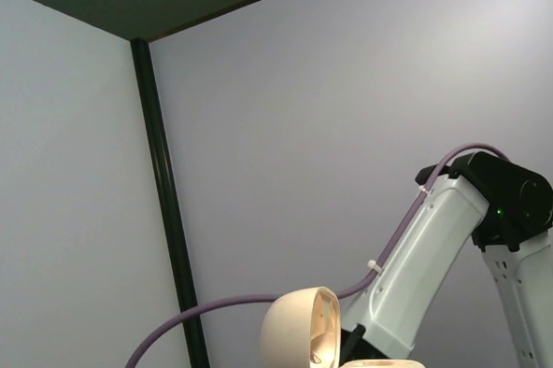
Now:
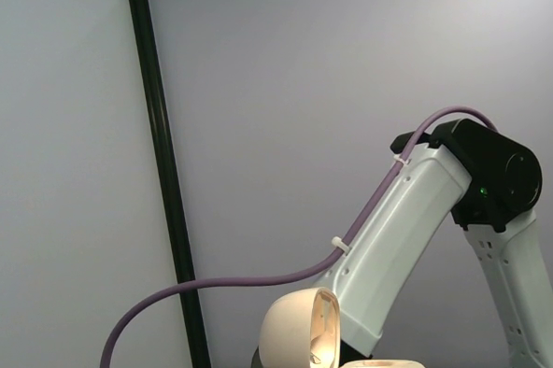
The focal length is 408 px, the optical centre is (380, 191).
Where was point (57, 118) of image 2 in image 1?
[65, 176]
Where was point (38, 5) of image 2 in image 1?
[50, 71]
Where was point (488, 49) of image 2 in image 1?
[477, 87]
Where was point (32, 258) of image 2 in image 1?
[40, 315]
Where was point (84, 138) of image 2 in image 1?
[91, 194]
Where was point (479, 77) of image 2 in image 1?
[471, 114]
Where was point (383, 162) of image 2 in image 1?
[383, 200]
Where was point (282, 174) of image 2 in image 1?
[285, 217]
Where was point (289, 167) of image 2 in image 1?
[291, 211]
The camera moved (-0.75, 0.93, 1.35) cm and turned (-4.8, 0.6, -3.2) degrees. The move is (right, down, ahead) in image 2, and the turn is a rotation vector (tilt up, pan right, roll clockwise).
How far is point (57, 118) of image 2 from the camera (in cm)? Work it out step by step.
Match in image 1: (65, 176)
Lens distortion: small
Corrected for the turn = (65, 176) rotated by (4.8, -0.6, 3.2) degrees = (58, 123)
Shift in y = 123 - 118 = 5 px, too small to triangulate
Depth by eye ≈ 72.4 cm
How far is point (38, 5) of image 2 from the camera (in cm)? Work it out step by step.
Match in image 1: (50, 71)
Lens distortion: too large to triangulate
Depth by eye ≈ 72.4 cm
